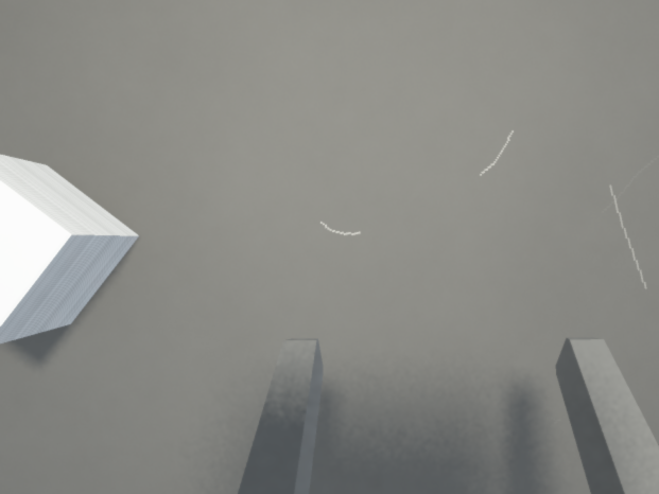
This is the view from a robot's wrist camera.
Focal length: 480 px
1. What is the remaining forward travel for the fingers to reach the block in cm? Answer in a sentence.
The axial distance from the jaws to the block is 3.4 centimetres.
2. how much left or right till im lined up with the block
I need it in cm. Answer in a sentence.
Lining my fingers up with the block takes a sideways move of 10.4 centimetres left.
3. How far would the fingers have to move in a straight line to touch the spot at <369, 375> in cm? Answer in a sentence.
The spot at <369, 375> is located 7.7 centimetres from the end effector's fingertips.
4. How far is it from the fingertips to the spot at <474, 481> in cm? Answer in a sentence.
The spot at <474, 481> is located 10.0 centimetres from the end effector's fingertips.
